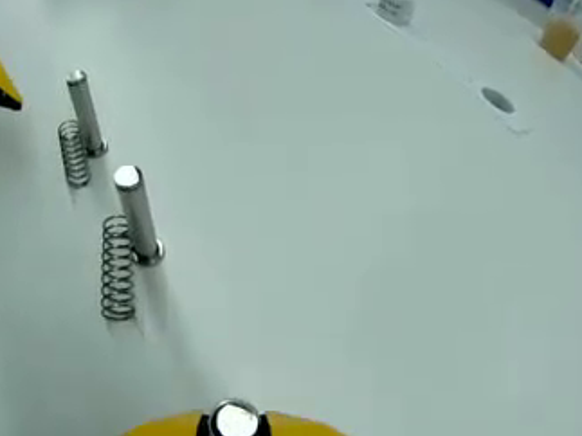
- Which one is deeper in the image, the point at column 85, row 8 or the spring located at column 71, row 154?
= point at column 85, row 8
- How far off is the point at column 512, row 253 from whoever took this picture (centimetres)?
= 23
- Distance of the point at column 472, row 130 from the lens (centimetres)?
= 30
- Which is the closer of the two, the point at column 440, row 146 or the point at column 323, row 217?
= point at column 323, row 217
- What's the camera's distance to the point at column 236, row 163 (centimetres)?
= 23
- Give me the depth of the point at column 318, row 188. Answer in centimetres.
= 23
